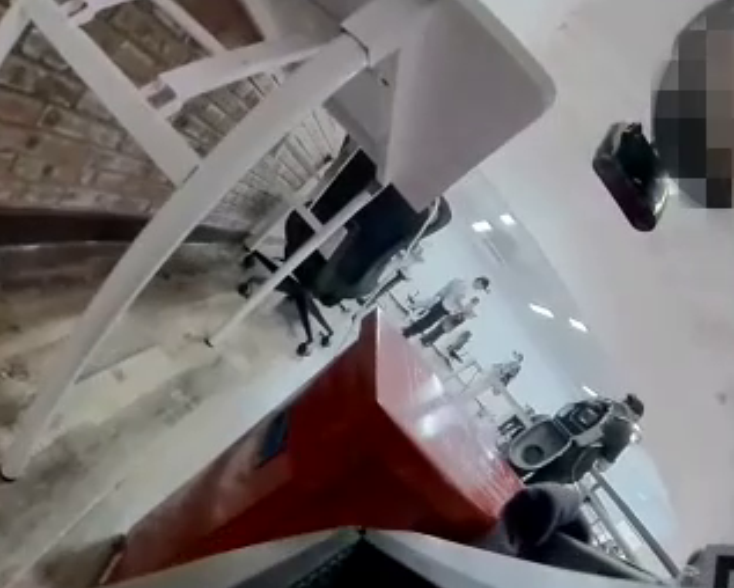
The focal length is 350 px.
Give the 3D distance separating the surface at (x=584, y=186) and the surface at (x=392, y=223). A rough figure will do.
roughly 363 cm
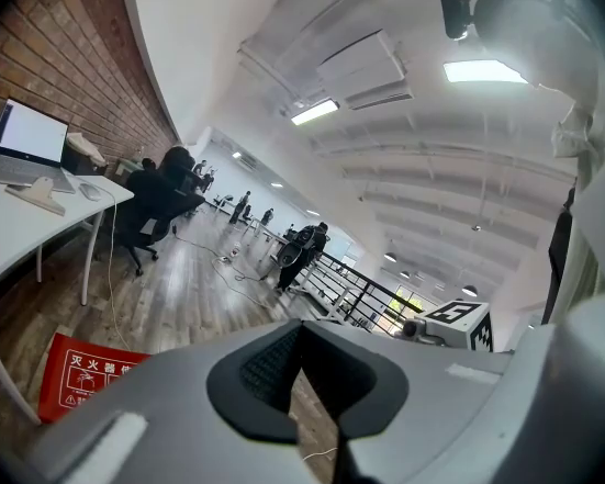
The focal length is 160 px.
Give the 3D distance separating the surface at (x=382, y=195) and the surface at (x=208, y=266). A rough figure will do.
roughly 494 cm
